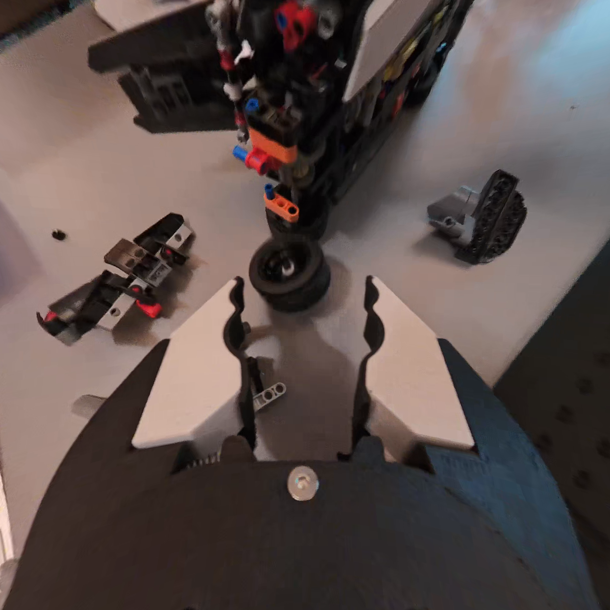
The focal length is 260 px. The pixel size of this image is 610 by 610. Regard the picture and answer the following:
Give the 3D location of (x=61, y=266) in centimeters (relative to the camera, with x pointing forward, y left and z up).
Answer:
(18.8, 17.9, 2.8)

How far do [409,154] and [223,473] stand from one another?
0.802 ft

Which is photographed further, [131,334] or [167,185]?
[167,185]

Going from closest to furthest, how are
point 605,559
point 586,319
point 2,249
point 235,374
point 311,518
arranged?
1. point 311,518
2. point 235,374
3. point 605,559
4. point 586,319
5. point 2,249

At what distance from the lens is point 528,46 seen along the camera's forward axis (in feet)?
0.768

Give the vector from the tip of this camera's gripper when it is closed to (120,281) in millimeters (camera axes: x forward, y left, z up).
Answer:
(7, 114, -1)

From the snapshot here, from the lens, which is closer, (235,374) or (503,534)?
(503,534)

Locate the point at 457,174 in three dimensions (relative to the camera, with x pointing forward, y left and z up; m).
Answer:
(0.204, -0.122, 0.104)

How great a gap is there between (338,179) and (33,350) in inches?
9.31

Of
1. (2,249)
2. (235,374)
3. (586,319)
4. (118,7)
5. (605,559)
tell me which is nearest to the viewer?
(235,374)

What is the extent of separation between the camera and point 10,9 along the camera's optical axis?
253mm

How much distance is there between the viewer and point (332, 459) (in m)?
0.157

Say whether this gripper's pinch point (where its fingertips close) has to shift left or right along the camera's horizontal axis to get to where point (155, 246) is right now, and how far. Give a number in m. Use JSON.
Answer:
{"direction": "left", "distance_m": 0.101}

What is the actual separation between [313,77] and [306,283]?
8.8 centimetres

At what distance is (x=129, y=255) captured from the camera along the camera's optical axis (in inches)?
6.18

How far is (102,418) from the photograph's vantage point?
2.54 inches

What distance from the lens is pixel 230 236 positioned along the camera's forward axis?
19.3cm

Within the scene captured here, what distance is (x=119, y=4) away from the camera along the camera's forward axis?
24.8cm

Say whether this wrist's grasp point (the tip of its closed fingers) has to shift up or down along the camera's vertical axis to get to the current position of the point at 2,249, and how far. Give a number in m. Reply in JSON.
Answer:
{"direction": "up", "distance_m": 0.026}

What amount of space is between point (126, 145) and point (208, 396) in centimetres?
24.6

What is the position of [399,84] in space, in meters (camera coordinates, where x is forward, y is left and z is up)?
(0.174, -0.064, 0.150)

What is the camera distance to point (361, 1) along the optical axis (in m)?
0.089

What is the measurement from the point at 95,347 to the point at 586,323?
318mm

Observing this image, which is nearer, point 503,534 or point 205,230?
point 503,534

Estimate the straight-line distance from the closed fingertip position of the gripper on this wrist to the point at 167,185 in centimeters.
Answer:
14.5

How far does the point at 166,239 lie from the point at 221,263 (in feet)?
0.134

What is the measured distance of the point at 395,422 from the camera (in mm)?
64
